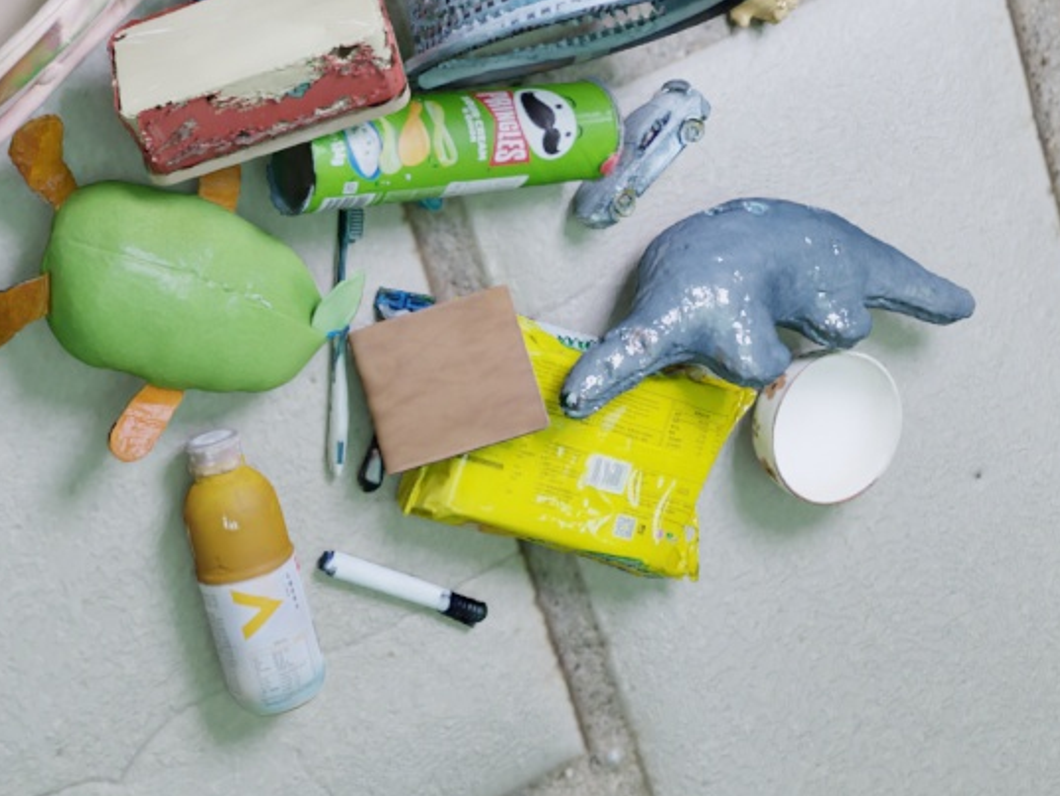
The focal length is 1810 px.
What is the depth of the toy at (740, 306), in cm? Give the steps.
Edge pixels: (563, 413), (953, 282)
Physical span across the view ≈ 28.5 cm
Apparent span = √((953 - 563)² + (413 - 282)²) = 411 px
Distance = focal length · physical span / apparent span = 1810 · 28.5 / 411 = 125.5 cm
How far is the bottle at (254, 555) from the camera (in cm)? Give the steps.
Edge pixels: (210, 431), (286, 712)
Physical span across the view ≈ 19.3 cm
Apparent span = √((286 - 210)² + (712 - 431)²) = 291 px
Distance = focal length · physical span / apparent span = 1810 · 19.3 / 291 = 120.0 cm
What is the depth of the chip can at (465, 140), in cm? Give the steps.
Edge pixels: (266, 168), (620, 122)
Physical span across the view ≈ 23.2 cm
Apparent span = √((620 - 266)² + (168 - 122)²) = 357 px
Distance = focal length · physical span / apparent span = 1810 · 23.2 / 357 = 117.6 cm
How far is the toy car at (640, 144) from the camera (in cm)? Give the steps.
Edge pixels: (697, 89), (575, 219)
Physical span across the view ≈ 12.3 cm
Apparent span = √((697 - 575)² + (219 - 89)²) = 178 px
Distance = focal length · physical span / apparent span = 1810 · 12.3 / 178 = 125.1 cm
